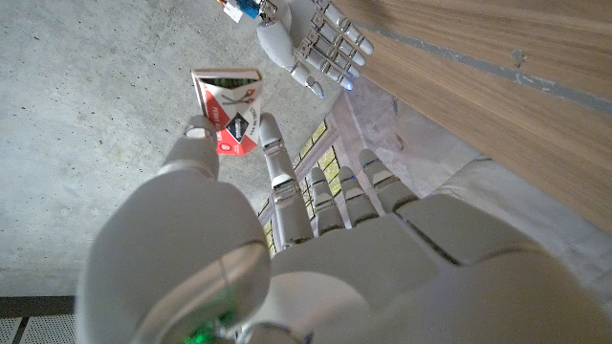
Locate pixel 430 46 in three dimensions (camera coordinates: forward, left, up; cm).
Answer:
(32.1, -19.5, 18.2)

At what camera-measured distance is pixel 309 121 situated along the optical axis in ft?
3.093

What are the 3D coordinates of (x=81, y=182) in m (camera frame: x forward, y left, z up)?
(0.712, 0.737, -0.014)

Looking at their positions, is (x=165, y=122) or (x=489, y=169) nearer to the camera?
(x=489, y=169)

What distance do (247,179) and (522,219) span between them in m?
0.895

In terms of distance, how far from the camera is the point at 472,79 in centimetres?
30.2

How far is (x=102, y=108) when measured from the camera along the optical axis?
61.5 cm

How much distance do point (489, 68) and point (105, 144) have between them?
949mm

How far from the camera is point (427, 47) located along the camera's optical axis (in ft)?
1.075

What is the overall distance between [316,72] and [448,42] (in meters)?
0.591

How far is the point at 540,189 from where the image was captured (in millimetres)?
375

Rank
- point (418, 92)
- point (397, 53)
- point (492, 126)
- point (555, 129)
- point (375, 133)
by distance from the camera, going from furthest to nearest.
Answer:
1. point (375, 133)
2. point (418, 92)
3. point (397, 53)
4. point (492, 126)
5. point (555, 129)

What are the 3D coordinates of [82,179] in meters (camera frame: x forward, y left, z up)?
(0.708, 0.729, -0.006)

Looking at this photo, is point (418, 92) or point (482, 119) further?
point (418, 92)

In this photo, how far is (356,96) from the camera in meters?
0.735

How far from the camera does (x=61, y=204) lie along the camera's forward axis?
73.0 cm

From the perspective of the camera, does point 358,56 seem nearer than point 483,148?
Yes

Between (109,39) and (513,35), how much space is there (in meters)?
0.788

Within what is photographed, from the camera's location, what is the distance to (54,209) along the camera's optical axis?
731 millimetres

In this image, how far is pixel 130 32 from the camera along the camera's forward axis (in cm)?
54.1

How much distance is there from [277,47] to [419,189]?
422mm

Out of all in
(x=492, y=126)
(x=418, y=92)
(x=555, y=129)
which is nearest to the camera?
(x=555, y=129)

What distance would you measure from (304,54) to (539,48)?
26.6cm
